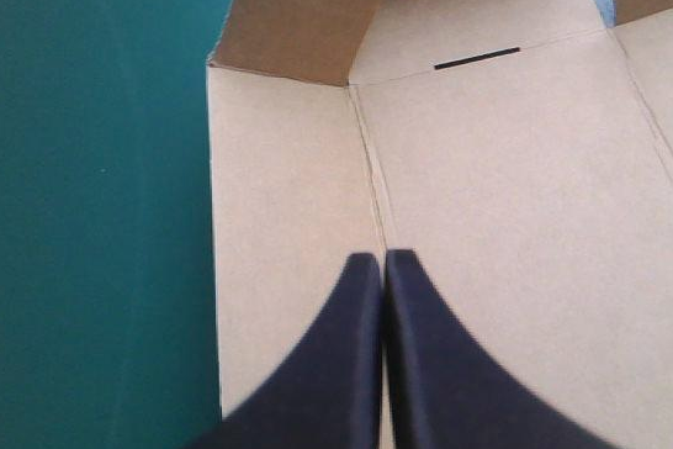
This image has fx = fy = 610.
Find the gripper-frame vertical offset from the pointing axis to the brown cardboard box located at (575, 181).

It's 8.3 centimeters down.

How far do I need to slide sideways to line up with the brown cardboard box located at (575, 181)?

12.0 centimeters to the right, more or less.

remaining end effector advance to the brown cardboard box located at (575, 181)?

Around 23.0 centimeters forward.

